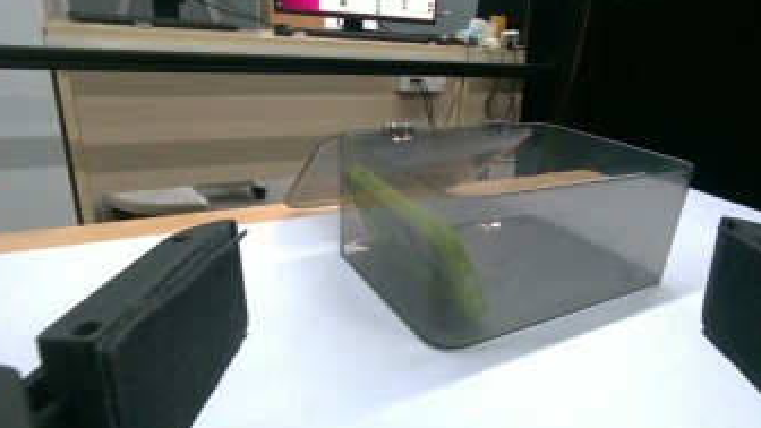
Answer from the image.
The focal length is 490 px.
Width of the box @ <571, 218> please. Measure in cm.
Approx. 25.6 cm
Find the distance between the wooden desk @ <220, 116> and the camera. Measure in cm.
Approx. 137.7 cm
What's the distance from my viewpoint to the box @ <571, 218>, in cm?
Approx. 30.5 cm
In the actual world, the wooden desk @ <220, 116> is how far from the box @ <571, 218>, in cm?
Approx. 128.3 cm
